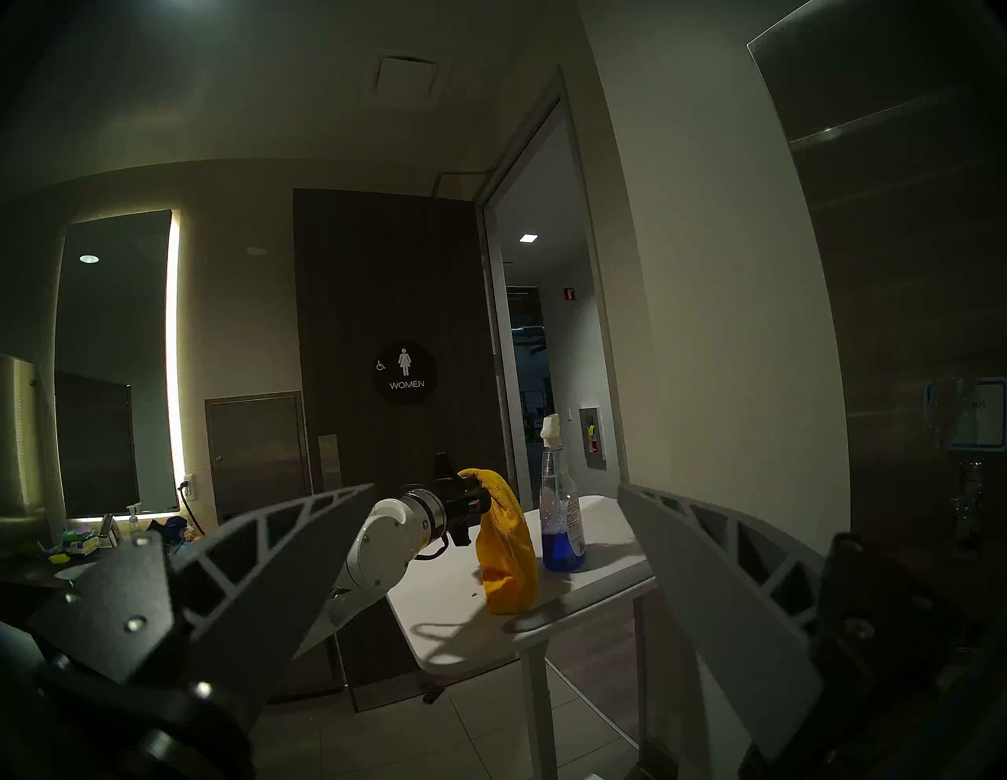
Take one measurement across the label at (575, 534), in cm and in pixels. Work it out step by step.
True size ≈ 10.6 cm
Endpoints: (569, 497), (579, 556)
Size in pixels = √((579 - 569)² + (556 - 497)²) = 60 px
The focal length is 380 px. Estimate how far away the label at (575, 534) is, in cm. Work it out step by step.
Distance = focal length · true size / size in pixels = 380 · 10.6 / 60 = 67.1 cm
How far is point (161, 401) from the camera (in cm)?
160.4
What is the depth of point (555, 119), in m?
1.379
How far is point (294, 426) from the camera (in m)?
1.712
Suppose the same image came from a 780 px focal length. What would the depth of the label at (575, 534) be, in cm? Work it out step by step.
Distance = focal length · true size / size in pixels = 780 · 10.6 / 60 = 137.8 cm
